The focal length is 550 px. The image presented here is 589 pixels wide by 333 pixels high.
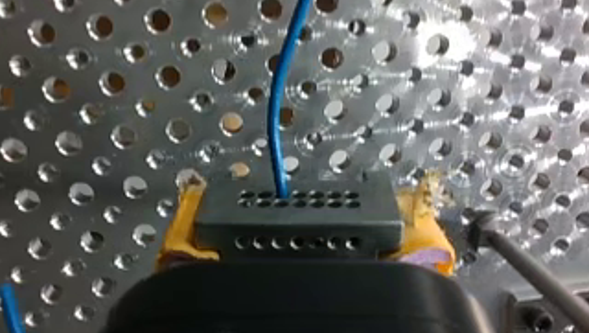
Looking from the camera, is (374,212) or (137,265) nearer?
(374,212)

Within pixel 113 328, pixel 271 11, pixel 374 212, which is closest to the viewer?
pixel 113 328

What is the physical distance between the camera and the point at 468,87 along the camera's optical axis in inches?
8.34

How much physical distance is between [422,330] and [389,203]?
4.7 centimetres

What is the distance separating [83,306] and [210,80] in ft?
0.35

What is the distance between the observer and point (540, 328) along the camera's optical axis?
0.24 metres

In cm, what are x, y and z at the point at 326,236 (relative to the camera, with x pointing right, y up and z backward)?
(0.7, -1.5, -11.7)

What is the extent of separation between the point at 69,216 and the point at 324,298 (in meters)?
0.16

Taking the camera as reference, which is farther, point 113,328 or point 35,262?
point 35,262

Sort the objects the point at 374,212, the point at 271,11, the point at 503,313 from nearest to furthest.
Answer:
the point at 374,212
the point at 271,11
the point at 503,313

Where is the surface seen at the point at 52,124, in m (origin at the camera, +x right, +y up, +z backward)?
(-0.088, 0.015, -0.204)

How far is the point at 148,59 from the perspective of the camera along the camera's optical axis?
20.1 cm

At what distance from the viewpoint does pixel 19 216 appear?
213 millimetres

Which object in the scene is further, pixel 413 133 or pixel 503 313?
pixel 503 313

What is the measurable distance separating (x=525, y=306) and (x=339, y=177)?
100 millimetres

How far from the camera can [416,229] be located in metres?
0.12

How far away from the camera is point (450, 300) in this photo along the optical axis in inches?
3.31

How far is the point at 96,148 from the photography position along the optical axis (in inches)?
8.18

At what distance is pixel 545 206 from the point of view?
228 millimetres

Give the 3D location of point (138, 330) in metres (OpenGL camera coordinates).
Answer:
(-0.022, -0.023, -0.078)

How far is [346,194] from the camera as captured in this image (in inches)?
4.96

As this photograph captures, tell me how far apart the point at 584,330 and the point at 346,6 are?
13.0cm

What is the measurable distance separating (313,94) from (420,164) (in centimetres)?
5.1
